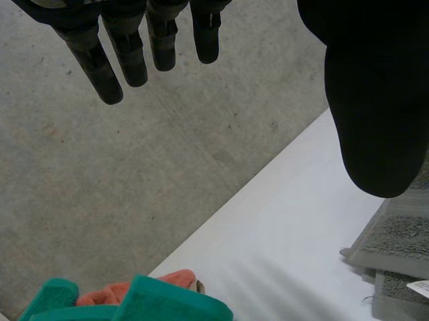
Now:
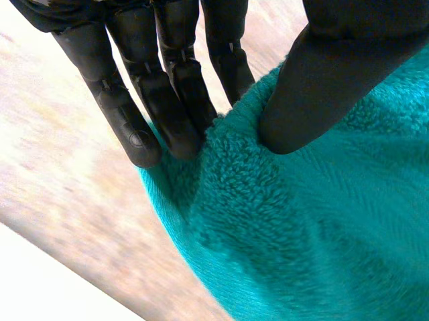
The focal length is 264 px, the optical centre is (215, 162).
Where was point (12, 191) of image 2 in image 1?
out of view
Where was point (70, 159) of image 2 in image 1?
out of view
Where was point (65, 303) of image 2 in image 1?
out of view
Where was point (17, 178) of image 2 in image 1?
out of view
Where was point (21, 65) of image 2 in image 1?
out of view
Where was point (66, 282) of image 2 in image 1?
out of view
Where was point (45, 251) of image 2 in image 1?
out of view
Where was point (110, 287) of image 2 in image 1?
out of view
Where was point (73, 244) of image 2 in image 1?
out of view
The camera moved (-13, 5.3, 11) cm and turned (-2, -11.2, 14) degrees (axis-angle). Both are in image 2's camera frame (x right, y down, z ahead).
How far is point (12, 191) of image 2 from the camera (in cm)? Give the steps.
Match in image 1: out of view, so can't triangulate
Depth by eye ≈ 51.1 cm
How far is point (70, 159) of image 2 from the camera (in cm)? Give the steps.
Match in image 1: out of view, so can't triangulate
Depth by eye ≈ 52.4 cm
